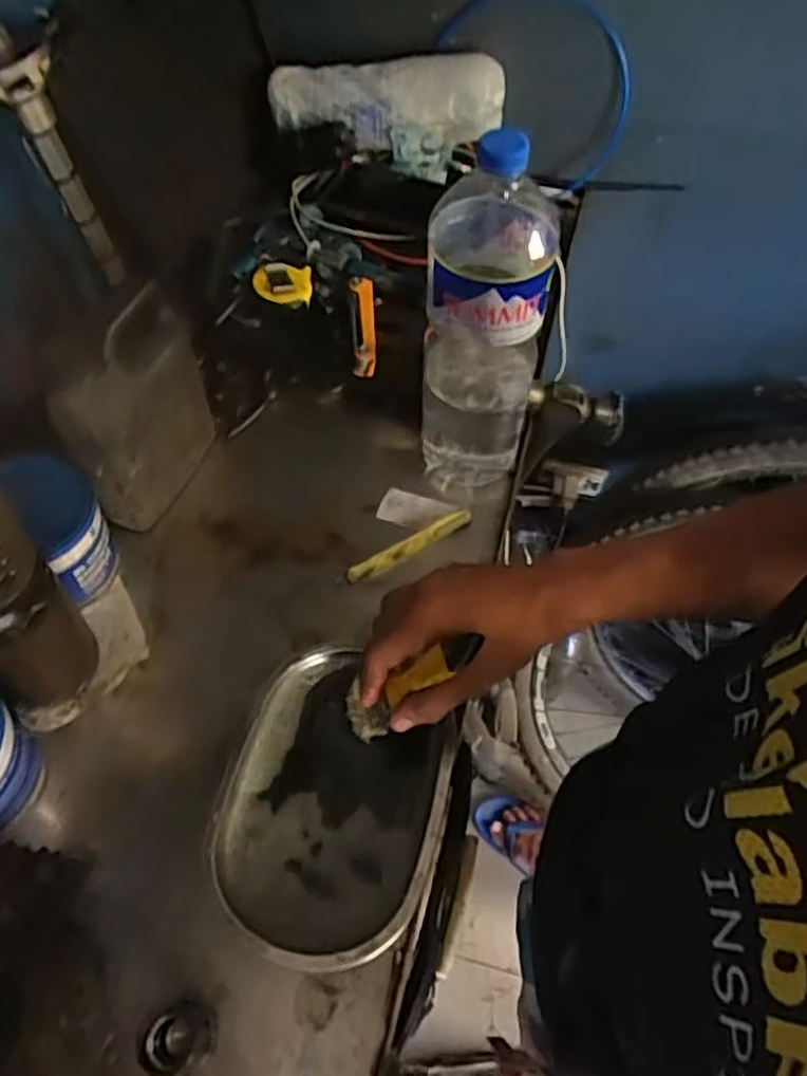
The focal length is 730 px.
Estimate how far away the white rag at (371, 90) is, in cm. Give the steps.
Edge pixels: (270, 108), (505, 93)
Physical size ≈ 25.8 cm
Size in pixels = sqrt((505 - 270)^2 + (108 - 93)^2) = 235 px
Depth = focal length * physical size / size in pixels = 730 * 25.8 / 235 = 80.1 cm
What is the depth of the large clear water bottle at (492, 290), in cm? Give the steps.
Edge pixels: (499, 129), (483, 488)
Physical size ≈ 28.5 cm
Size in pixels = sqrt((499 - 483)^2 + (488 - 129)^2) = 359 px
Depth = focal length * physical size / size in pixels = 730 * 28.5 / 359 = 58.0 cm
